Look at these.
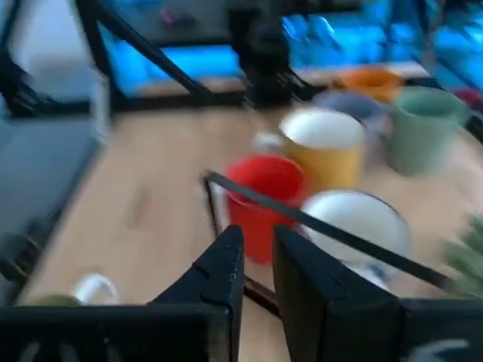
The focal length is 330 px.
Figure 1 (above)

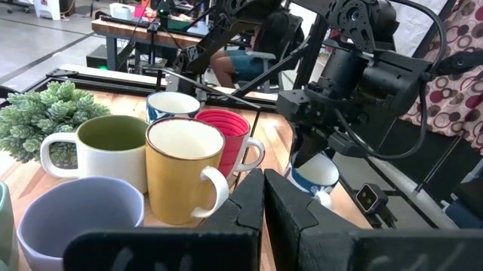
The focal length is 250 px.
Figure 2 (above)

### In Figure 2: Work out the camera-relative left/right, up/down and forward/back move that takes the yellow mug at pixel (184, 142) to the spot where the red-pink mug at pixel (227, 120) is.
Right 48 mm, up 33 mm and forward 87 mm.

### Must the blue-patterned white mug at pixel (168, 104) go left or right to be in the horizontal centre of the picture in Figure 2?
Right.

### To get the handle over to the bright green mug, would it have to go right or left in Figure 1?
Right.

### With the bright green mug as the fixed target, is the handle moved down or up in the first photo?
Up.

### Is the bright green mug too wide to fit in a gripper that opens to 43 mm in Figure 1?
Yes.

